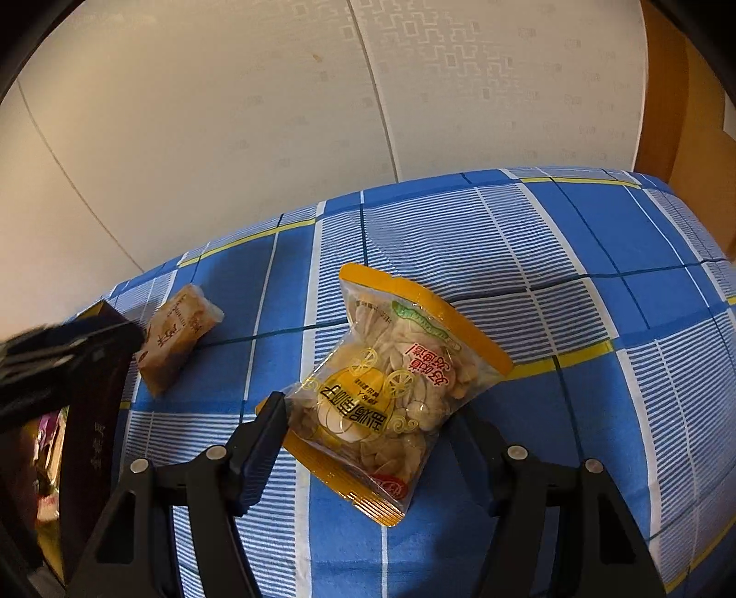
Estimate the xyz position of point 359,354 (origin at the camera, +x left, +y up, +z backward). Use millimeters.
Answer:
(2, -13, -111)

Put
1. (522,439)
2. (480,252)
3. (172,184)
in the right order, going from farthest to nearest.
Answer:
(172,184)
(480,252)
(522,439)

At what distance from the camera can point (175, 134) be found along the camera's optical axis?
0.625 feet

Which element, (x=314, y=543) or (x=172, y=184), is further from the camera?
(x=172, y=184)

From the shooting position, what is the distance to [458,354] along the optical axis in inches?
4.02

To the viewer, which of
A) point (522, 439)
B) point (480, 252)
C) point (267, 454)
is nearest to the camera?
point (267, 454)

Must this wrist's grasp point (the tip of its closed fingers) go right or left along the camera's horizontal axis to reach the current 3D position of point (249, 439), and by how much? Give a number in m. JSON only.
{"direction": "left", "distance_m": 0.038}

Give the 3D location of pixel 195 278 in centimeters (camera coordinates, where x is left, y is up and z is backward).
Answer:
(16.3, 4.2, -23.4)

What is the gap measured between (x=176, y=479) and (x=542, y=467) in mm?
110

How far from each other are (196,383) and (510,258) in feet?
0.730

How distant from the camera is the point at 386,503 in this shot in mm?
93

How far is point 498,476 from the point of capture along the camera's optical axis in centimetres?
6.6

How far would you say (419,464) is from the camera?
97mm

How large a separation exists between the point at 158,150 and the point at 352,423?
323mm

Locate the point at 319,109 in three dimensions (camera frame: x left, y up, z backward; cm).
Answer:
(4.2, 19.4, -20.3)

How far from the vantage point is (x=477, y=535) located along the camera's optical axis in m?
0.086

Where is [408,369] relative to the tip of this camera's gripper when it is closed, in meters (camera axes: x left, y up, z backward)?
(-0.015, 0.019, 0.026)

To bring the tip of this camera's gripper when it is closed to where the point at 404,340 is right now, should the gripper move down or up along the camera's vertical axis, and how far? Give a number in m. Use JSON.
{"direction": "up", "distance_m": 0.029}

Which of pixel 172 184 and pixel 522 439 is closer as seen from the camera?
pixel 522 439

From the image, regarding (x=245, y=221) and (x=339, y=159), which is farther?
(x=245, y=221)

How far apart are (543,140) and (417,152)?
152mm

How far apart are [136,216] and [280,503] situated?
367mm

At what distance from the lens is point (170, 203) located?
256 millimetres

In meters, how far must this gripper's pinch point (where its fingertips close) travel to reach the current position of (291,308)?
0.083

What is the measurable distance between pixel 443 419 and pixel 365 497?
1.73 inches

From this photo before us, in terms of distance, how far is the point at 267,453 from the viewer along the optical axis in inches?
3.26

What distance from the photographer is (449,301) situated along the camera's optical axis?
0.497 ft
